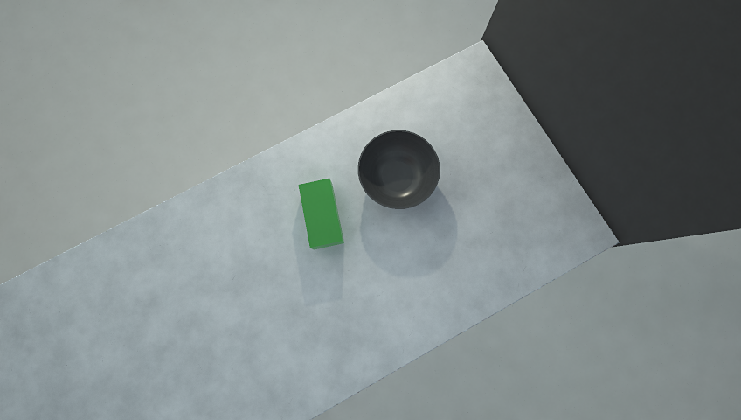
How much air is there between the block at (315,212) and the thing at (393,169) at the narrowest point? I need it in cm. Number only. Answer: 6
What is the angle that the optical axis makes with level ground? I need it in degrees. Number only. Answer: 79
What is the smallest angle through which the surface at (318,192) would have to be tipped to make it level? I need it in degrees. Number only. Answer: 0
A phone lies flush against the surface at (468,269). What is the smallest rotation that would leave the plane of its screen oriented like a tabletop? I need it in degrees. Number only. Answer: 0
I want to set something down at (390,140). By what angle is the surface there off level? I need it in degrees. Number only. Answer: 62
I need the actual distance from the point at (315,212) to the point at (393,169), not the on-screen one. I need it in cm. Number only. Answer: 19
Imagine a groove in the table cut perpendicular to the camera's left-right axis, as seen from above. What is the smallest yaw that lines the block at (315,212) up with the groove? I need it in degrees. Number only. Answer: 8
